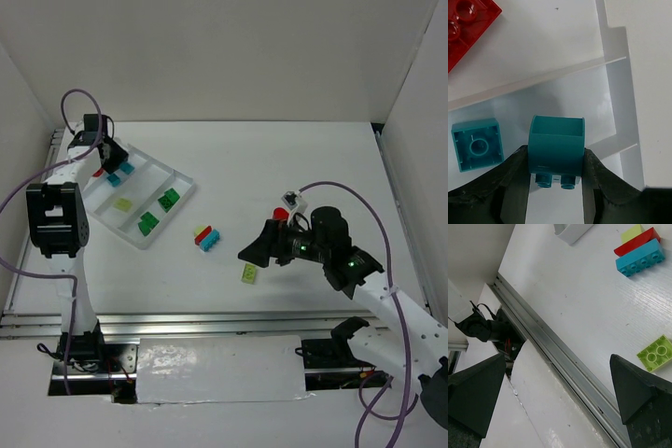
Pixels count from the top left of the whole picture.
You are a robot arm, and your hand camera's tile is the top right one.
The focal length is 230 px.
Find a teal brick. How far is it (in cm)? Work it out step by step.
Location: (556, 143)
Endpoints: (528, 151), (584, 154)
Apparent size = sqrt((584 - 528)^2 + (154 - 151)^2) = 56 px
Physical size: about 3.3 cm
Distance from the camera = focal length * physical size / apparent size = 230 * 3.3 / 56 = 13.6 cm
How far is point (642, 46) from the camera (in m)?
0.228
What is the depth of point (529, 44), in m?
0.179
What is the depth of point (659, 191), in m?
0.034
